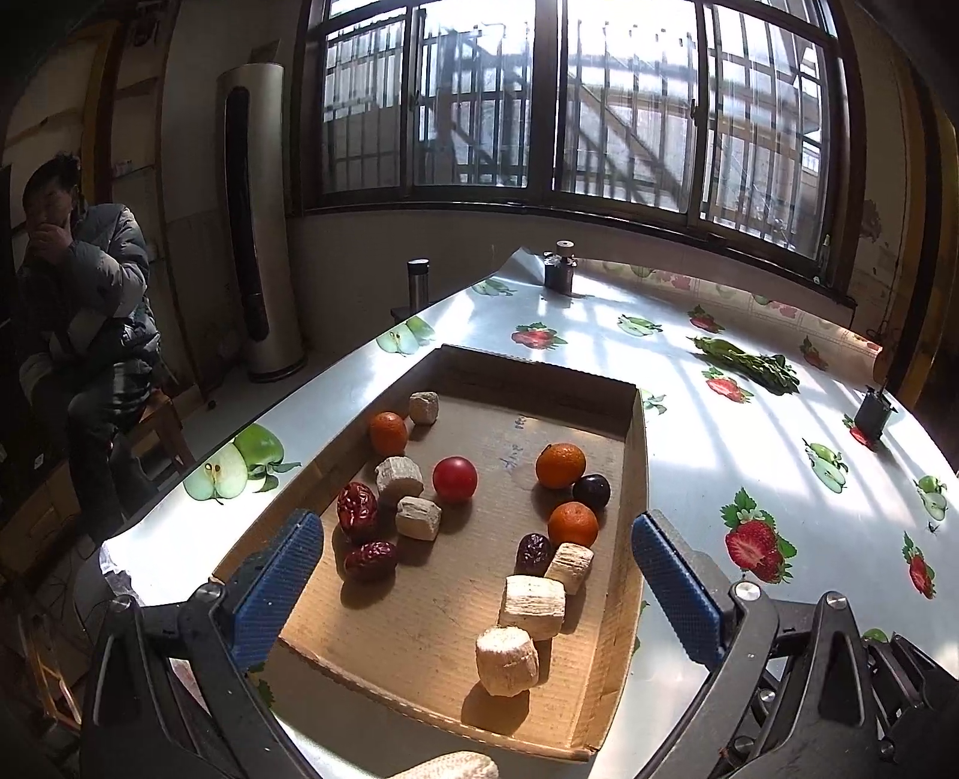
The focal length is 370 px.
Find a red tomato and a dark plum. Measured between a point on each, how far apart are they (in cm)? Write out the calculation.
Red tomato: at (455, 478), depth ≈ 23.2 cm
Dark plum: at (592, 491), depth ≈ 23.4 cm
Gap in the image plane ≈ 9.2 cm
Depth gap = 23.4 - 23.2 = 0.2 cm
Distance = sqrt(gap in the image plane^2 + depth gap^2) = sqrt(9.2^2 + 0.2^2) = 9.2 cm
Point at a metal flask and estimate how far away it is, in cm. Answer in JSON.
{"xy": [418, 284], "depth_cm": 118.5}
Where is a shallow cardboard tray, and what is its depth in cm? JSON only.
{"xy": [635, 479], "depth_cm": 23.8}
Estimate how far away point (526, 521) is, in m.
0.233
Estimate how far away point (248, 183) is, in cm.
123.1
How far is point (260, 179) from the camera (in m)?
1.277
